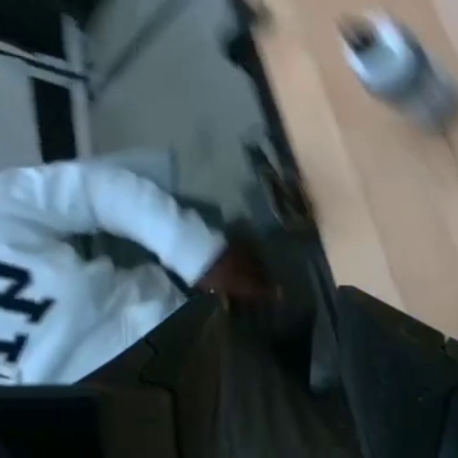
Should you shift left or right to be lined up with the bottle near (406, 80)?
right
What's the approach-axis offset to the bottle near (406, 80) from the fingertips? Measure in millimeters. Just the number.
137
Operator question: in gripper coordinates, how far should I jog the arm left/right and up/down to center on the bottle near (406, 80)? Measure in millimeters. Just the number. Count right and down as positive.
[78, -54]
